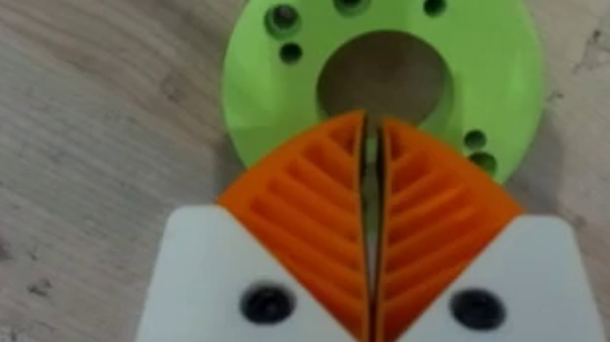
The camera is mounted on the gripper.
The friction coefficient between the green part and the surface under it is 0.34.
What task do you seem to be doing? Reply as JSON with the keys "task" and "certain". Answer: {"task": "positioning the gripper at a green part, possibly to pick it up or place it", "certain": false}
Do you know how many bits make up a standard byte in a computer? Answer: Eight bits
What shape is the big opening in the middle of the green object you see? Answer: The big opening in the middle is round.
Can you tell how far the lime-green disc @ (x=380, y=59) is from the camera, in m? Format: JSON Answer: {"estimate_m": 0.209}
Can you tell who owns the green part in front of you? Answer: No, I can't tell from the photo who owns it.
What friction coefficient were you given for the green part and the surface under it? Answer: The friction coefficient I was given is 0.34.
